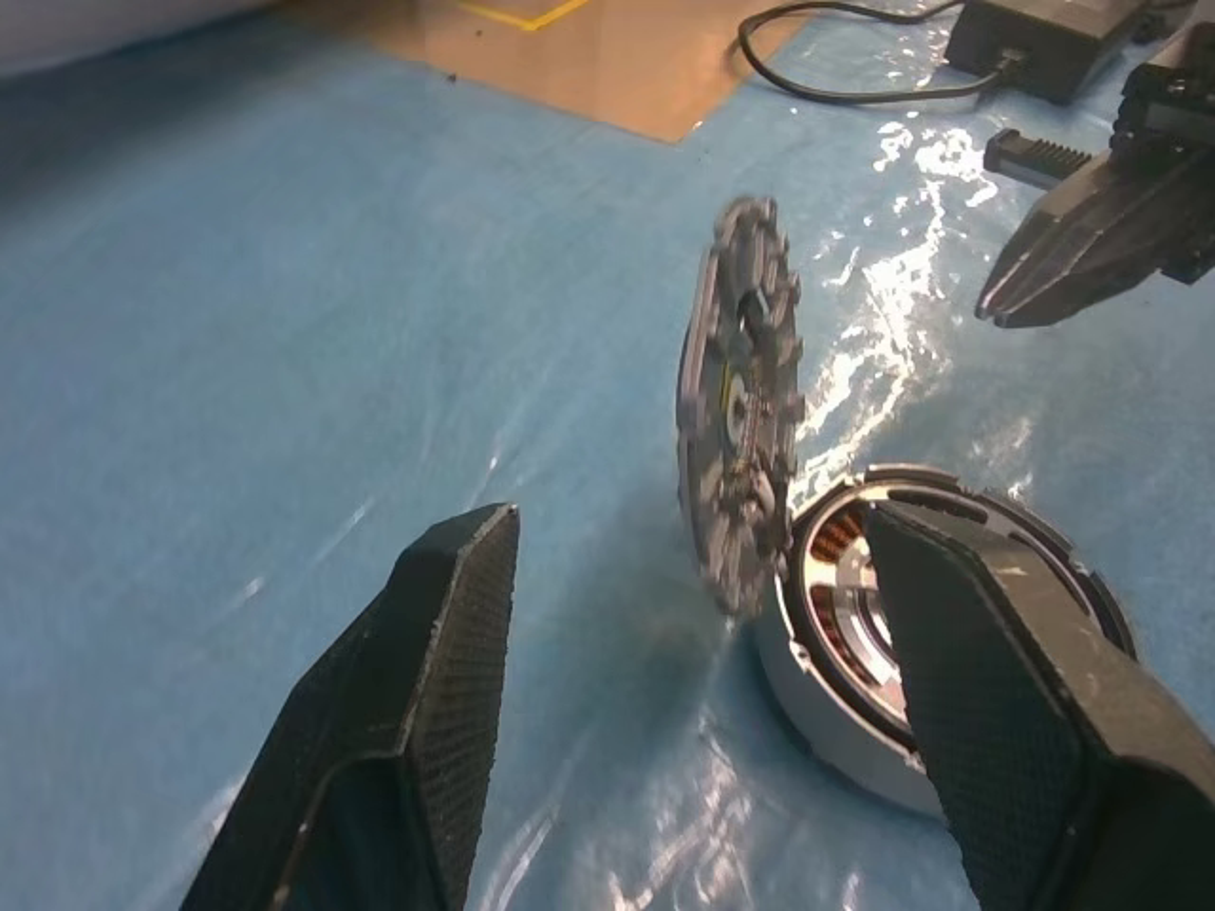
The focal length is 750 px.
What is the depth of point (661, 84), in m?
0.476
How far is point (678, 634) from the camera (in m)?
0.215
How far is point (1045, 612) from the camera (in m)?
0.070
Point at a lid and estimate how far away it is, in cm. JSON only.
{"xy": [735, 456], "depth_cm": 16.7}
